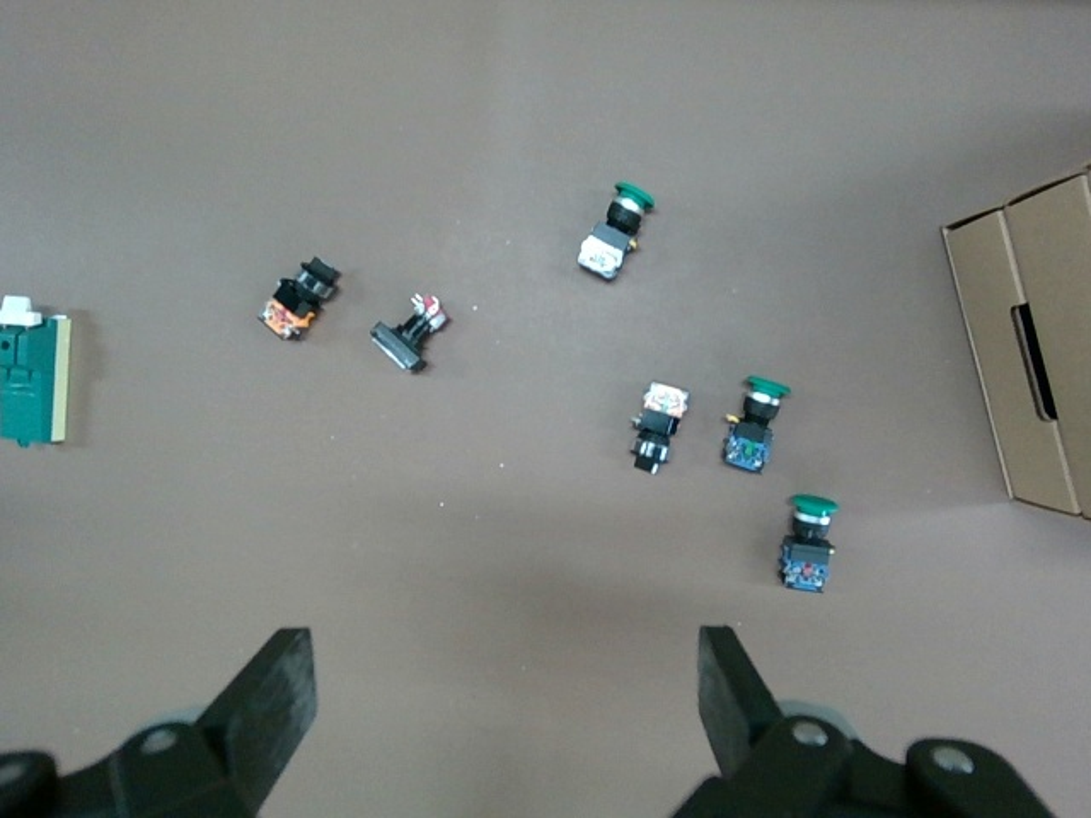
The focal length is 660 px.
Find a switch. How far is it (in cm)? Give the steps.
Position in the image: (34, 379)
Endpoints: (36, 312), (36, 443)
Size in pixels = 443 − 312 = 131 px
Actual size ≈ 12.4 cm
Distance = focal length × actual size ÷ size in pixels = 660 × 12.4 ÷ 131 = 62.5 cm
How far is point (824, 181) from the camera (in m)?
0.564
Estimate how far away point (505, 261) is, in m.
0.595
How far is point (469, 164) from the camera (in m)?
0.594
